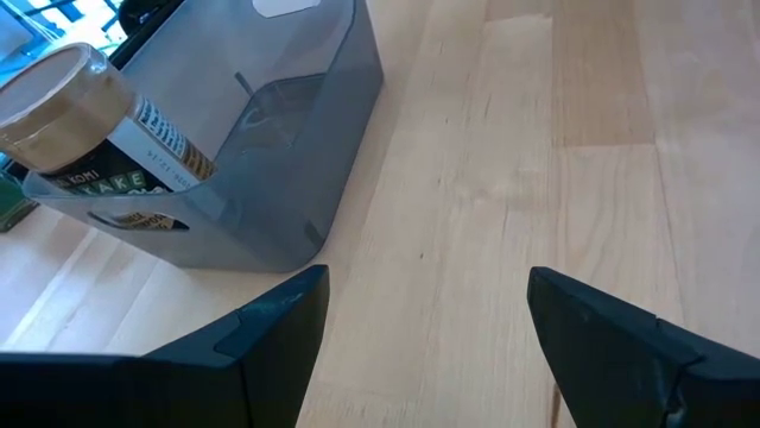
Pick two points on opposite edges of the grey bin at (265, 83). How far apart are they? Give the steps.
Physical size ≈ 16.0 cm
Edge pixels: (126, 66), (350, 169)
Apparent size = √((350 − 126)² + (169 − 66)²) = 247 px
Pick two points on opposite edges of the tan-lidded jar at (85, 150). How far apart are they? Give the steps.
Physical size ≈ 5.5 cm
Edge pixels: (54, 183), (141, 95)
Apparent size = √((141 − 54)² + (183 − 95)²) = 124 px
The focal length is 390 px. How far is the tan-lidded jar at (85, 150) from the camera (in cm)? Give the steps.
Depth = focal length × physical size / apparent size = 390 × 5.5 / 124 = 17.3 cm
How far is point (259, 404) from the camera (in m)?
0.069
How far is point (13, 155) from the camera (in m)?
0.159
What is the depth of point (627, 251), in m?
0.162
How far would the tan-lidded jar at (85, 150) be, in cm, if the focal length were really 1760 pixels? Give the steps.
Depth = focal length × physical size / apparent size = 1760 × 5.5 / 124 = 78.1 cm
